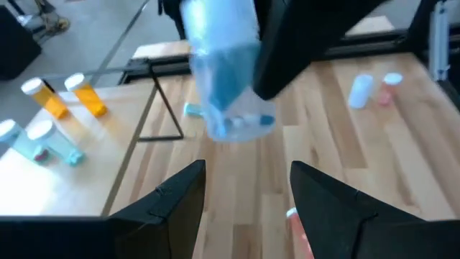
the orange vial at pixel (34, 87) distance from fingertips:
36cm
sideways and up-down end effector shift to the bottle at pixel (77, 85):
Left by 22cm; up by 1cm
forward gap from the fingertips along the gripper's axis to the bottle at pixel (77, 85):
21cm
